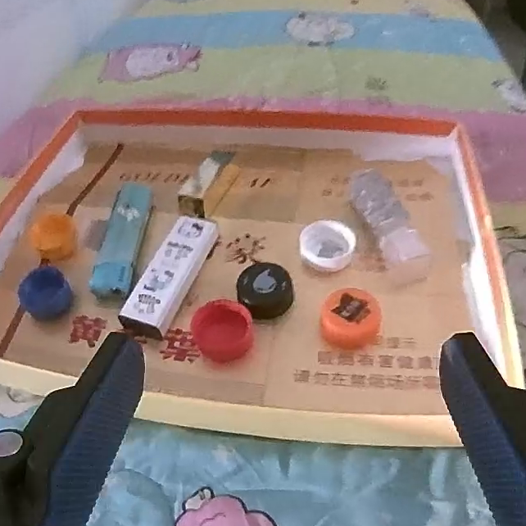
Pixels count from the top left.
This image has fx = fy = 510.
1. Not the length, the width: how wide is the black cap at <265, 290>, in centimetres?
2.8 centimetres.
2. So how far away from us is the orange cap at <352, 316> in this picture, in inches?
9.5 inches.
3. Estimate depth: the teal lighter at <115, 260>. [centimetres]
27.1 centimetres.
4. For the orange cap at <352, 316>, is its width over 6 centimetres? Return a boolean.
False
